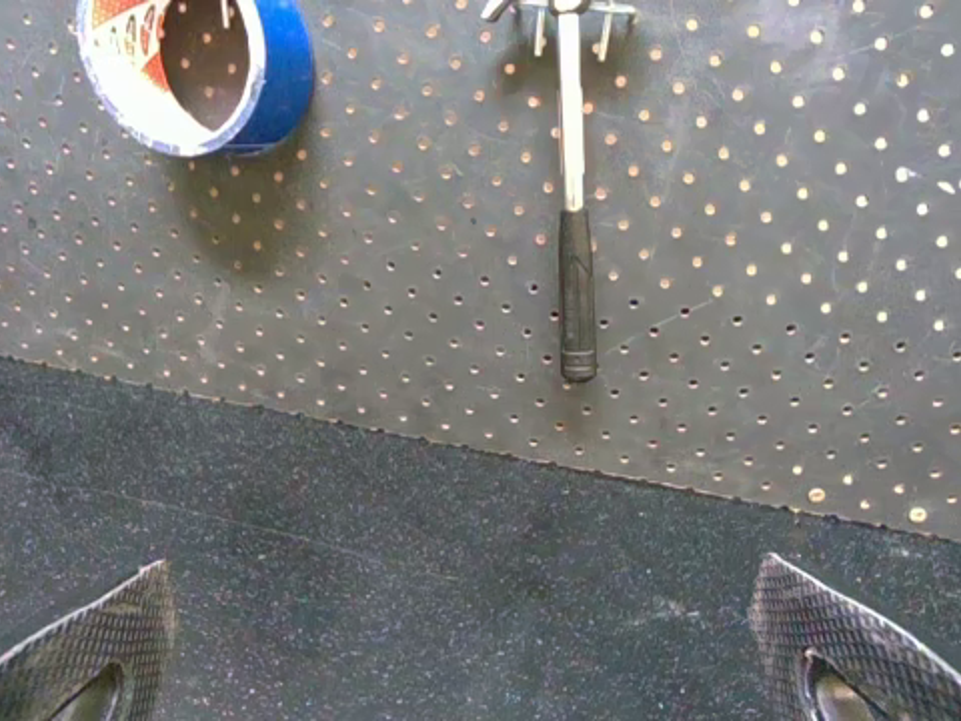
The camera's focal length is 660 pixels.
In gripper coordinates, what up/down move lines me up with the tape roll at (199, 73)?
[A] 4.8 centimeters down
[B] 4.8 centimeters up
B
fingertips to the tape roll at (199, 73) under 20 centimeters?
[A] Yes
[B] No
B
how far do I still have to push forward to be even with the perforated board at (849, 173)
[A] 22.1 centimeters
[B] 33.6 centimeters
A
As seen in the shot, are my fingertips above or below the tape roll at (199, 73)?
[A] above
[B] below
B
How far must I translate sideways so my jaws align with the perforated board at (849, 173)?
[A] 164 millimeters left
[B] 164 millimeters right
B
